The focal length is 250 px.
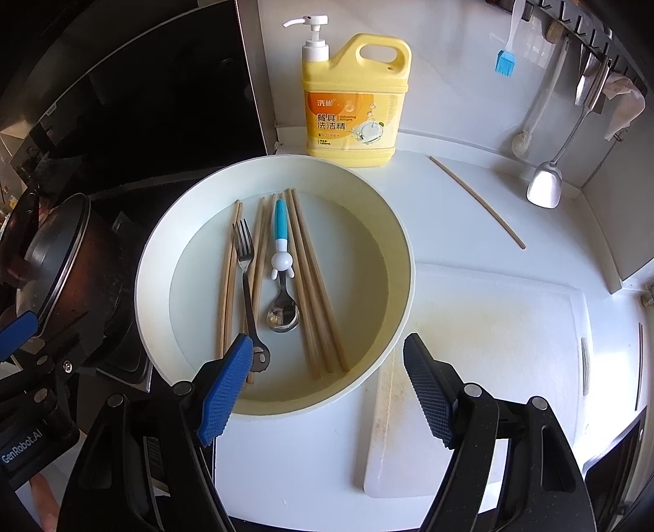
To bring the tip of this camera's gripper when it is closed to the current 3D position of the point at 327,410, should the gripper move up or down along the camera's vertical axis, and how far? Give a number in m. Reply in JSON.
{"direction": "down", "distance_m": 0.099}

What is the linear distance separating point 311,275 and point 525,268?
0.328m

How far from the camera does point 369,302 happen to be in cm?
26.5

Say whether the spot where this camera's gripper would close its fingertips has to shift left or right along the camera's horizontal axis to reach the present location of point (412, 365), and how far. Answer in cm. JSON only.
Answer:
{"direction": "right", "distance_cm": 3.5}

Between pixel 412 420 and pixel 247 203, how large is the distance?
1.097 ft

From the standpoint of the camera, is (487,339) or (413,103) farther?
(413,103)

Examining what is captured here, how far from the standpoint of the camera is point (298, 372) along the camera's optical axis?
23.5 cm

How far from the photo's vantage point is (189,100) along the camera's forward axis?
0.252 metres

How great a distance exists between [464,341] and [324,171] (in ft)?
0.857

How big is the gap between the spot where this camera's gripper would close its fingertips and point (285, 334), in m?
0.131

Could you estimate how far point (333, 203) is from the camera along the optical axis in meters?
0.318

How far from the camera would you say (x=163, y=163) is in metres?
0.358

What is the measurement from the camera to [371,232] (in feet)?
0.974

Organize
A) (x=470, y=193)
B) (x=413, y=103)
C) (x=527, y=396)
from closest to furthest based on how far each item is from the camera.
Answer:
(x=527, y=396) < (x=413, y=103) < (x=470, y=193)

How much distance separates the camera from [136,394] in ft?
0.786

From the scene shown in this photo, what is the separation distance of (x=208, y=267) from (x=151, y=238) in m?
0.081

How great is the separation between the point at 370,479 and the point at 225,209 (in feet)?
1.236

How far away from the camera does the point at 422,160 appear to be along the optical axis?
15.58 inches

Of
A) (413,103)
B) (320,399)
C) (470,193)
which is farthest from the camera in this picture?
(470,193)

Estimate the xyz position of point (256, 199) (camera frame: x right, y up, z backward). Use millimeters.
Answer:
(-98, 110, -323)

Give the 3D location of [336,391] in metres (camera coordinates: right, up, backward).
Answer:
(0.006, -0.087, -0.184)

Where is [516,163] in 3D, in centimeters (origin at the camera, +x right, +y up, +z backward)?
(38.6, 23.9, -36.6)

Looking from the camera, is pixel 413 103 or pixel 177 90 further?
pixel 413 103

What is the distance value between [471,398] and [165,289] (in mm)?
314

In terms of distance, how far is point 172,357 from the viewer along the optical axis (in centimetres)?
21.4

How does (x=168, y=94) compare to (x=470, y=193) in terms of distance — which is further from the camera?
(x=470, y=193)

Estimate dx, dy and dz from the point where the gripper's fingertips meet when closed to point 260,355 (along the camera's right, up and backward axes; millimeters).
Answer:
(-68, -39, -107)
